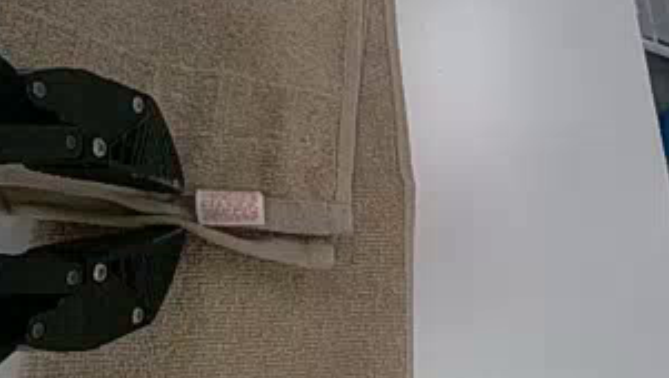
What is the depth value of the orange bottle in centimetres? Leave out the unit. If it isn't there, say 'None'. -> None
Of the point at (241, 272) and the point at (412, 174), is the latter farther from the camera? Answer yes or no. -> Yes
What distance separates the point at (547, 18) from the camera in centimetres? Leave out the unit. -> 35.6
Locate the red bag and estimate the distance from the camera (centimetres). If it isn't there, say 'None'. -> None
